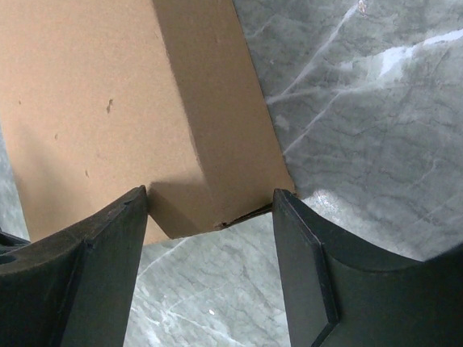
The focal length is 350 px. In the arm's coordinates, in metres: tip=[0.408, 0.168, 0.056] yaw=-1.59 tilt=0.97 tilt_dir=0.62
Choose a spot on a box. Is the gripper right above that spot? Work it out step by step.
Box: pixel (127, 93)
Where the gripper would land: (211, 195)
Gap right in the picture ~ -0.031 m
Gap up in the picture ~ 0.043 m
Picture right, in the arm's axes = (cos(yaw), sin(yaw)) = (cos(-1.59), sin(-1.59)) = (-0.019, -1.000)
Picture up, in the arm's axes = (-sin(yaw), cos(yaw)) = (1.000, -0.019)
Move = gap right * picture right + gap up * picture up = -0.031 * (-0.019, -1.000) + 0.043 * (1.000, -0.019) = (0.044, 0.030) m
Target = tip + move = (0.408, 0.168) + (0.044, 0.030) = (0.452, 0.198) m
Distance to move = sqrt(0.044**2 + 0.030**2) = 0.053 m
Lined up (within 0.02 m)? 0.053 >= 0.02, so no
